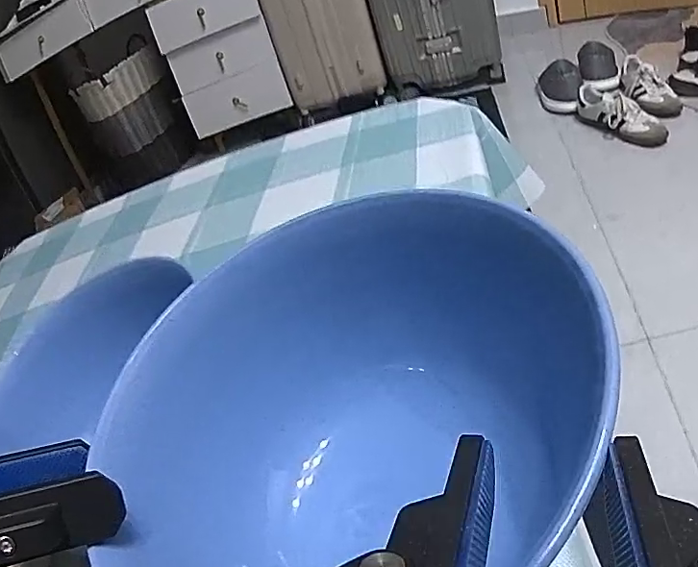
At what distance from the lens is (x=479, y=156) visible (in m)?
0.535

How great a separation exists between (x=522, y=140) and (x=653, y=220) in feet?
1.687

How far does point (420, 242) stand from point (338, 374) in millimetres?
62

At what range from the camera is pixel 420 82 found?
188.9cm

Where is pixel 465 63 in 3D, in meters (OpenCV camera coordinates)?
(0.352, -0.731, 1.836)

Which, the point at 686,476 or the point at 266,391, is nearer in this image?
the point at 266,391

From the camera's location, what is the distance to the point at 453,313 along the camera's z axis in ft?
0.714

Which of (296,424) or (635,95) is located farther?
(635,95)

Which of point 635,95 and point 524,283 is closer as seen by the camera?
point 524,283

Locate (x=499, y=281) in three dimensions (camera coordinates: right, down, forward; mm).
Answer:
(52, -1, 198)

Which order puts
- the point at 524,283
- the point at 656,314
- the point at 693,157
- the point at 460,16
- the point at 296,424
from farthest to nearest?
the point at 460,16 → the point at 693,157 → the point at 656,314 → the point at 296,424 → the point at 524,283

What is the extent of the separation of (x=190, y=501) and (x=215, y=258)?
37.3cm

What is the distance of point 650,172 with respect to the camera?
4.064ft

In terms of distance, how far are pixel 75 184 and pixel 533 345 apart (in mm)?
2549

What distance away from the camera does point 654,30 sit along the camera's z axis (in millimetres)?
1920

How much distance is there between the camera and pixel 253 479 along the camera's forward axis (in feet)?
0.707

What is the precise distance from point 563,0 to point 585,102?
1.011m

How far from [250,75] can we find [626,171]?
1299 mm

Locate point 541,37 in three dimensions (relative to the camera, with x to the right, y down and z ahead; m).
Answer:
(0.714, -0.998, 2.124)

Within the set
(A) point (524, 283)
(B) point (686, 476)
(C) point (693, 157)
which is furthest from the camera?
(C) point (693, 157)

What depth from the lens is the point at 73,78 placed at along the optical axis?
212.0 centimetres

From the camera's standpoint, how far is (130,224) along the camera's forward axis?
700mm

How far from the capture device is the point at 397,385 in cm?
22.9
